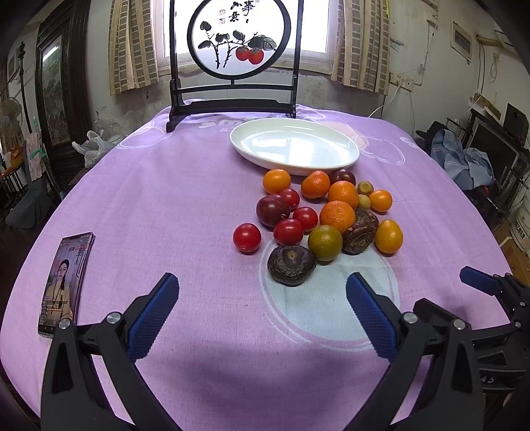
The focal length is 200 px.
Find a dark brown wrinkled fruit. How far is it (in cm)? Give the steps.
Position in the image: (290, 265)
Edges: (270, 254), (310, 274)
Apparent size = sqrt((310 - 270)**2 + (274 - 254)**2) = 45 px
Physical size ~ 4.3 cm
Depth = focal length * physical size / apparent size = 200 * 4.3 / 45 = 19.1 cm
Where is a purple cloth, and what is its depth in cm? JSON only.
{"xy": [247, 352], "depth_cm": 14.3}
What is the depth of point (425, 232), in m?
0.245
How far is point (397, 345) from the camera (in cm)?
5.3
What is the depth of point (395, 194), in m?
0.314
